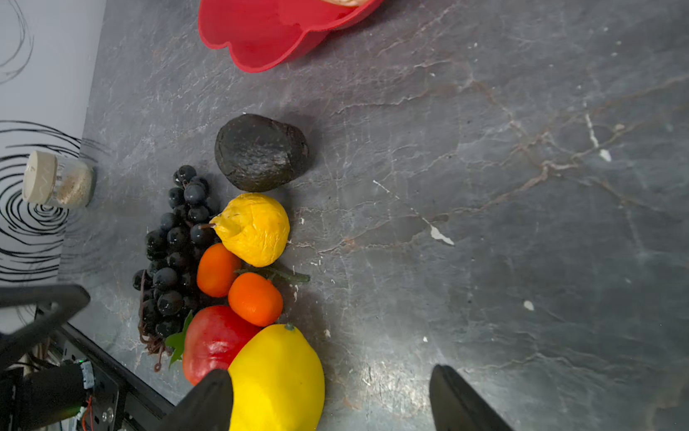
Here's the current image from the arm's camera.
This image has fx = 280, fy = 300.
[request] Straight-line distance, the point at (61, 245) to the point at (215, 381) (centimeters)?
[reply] The distance is about 74.0 centimeters.
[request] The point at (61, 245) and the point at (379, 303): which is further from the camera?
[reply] Probably the point at (61, 245).
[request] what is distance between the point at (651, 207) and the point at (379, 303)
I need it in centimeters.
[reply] About 14.0 centimeters apart.
